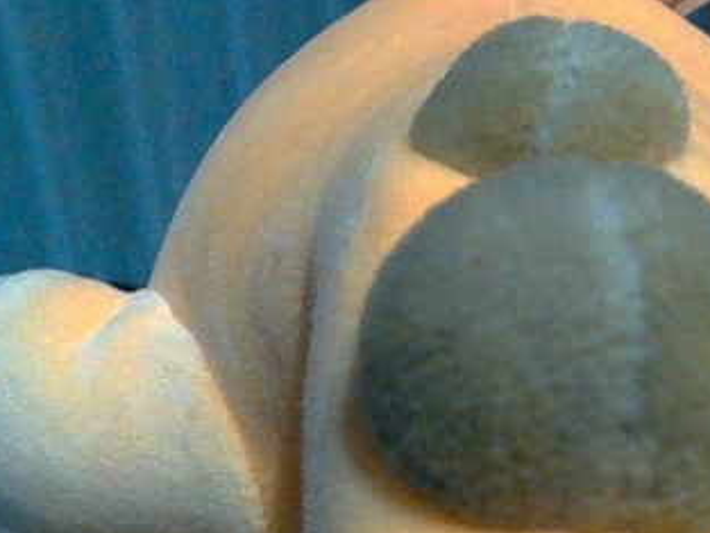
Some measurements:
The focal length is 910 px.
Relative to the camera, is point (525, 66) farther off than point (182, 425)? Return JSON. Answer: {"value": false}
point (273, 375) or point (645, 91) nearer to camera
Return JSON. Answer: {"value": "point (645, 91)"}
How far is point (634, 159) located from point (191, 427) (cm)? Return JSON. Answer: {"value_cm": 6.9}
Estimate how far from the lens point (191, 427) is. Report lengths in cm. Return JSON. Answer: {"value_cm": 11.5}
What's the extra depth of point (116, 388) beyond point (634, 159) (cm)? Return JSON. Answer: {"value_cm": 5.1}
